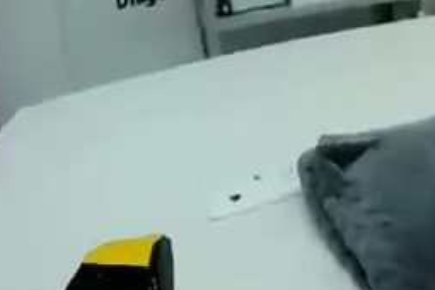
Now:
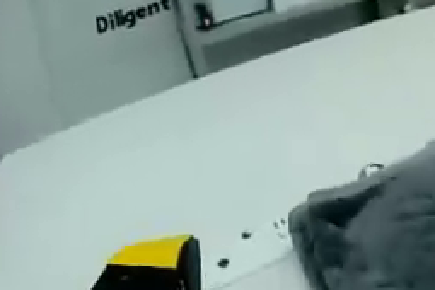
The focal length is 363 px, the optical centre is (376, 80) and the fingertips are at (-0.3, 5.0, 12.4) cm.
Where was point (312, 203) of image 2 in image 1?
[321, 145]
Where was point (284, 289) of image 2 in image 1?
[286, 219]
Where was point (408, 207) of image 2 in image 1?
[398, 157]
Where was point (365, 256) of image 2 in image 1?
[360, 190]
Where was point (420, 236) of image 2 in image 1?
[407, 178]
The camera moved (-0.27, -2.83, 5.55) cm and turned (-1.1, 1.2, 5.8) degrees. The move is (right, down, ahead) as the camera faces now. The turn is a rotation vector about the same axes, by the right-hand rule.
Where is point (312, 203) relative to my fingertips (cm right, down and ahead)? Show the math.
In image 1: (321, 145)
Lens distortion: too large to triangulate
Depth ~ 21.1 cm
Right of the camera ~ -3.9 cm
Down from the camera ~ 7.5 cm
From the fingertips = (right, down, depth) - fingertips = (-3.9, 7.5, 21.1) - (-0.3, 5.0, 12.4) = (-3.6, 2.5, 8.7) cm
Is that point where the fingertips would close? no
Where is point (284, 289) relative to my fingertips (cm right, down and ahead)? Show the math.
In image 1: (286, 219)
Lens distortion: too large to triangulate
Depth ~ 20.8 cm
Right of the camera ~ -6.2 cm
Down from the camera ~ 13.9 cm
From the fingertips = (right, down, depth) - fingertips = (-6.2, 13.9, 20.8) - (-0.3, 5.0, 12.4) = (-5.9, 8.9, 8.4) cm
Is that point where the fingertips would close? no
